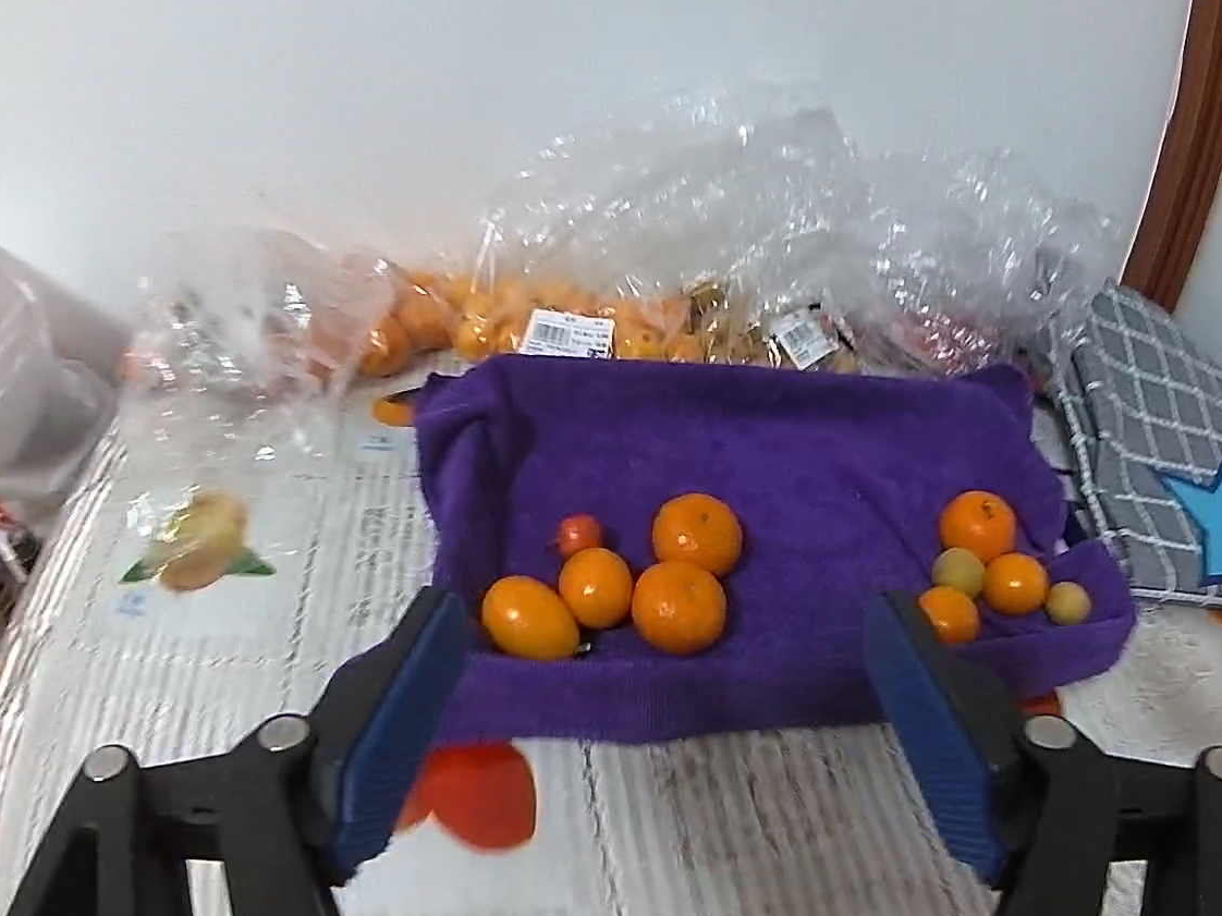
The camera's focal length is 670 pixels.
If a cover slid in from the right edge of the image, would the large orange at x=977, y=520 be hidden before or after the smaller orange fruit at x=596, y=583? Before.
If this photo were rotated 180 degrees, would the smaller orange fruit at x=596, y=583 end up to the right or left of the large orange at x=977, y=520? Right.
